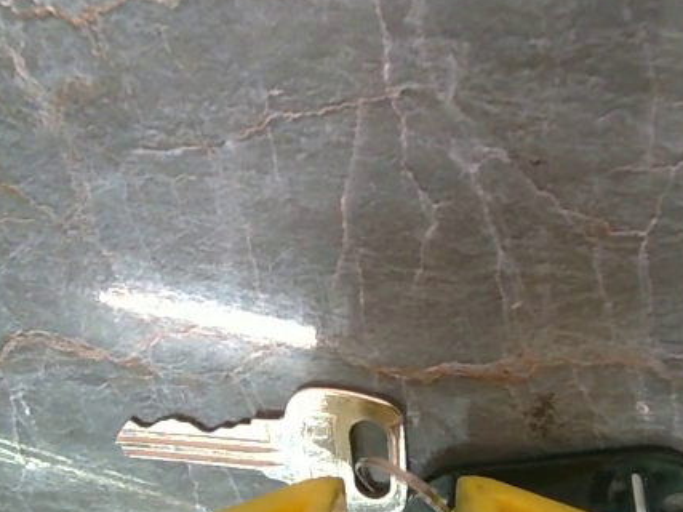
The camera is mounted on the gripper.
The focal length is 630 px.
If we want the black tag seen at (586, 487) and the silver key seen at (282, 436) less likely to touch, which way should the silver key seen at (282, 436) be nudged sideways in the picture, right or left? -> Left.
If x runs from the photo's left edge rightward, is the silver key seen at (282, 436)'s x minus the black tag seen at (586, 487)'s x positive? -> No.
